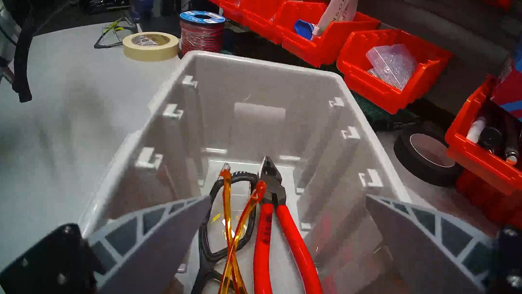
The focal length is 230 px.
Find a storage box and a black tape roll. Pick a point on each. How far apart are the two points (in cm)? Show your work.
Storage box: pixel (236, 110), depth ≈ 21.2 cm
Black tape roll: pixel (419, 148), depth ≈ 35.5 cm
Gap in the image plane ≈ 25.9 cm
Depth gap = 35.5 − 21.2 = 14.3 cm
Total distance = √(gap in the image plane² + depth gap²) = √(25.9² + 14.3²) = 29.6 cm
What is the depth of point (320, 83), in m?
0.208
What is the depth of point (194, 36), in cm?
43.9
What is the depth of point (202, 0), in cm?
63.4
